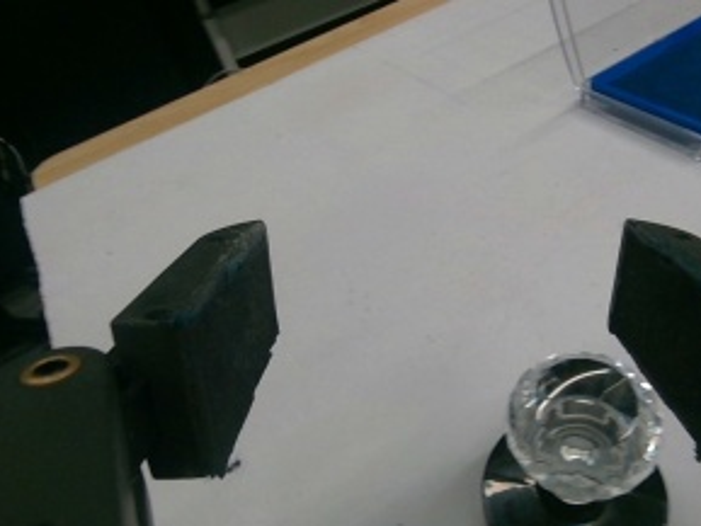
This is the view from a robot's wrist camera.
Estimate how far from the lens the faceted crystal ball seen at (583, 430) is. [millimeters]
130
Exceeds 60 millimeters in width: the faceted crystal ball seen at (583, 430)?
No.
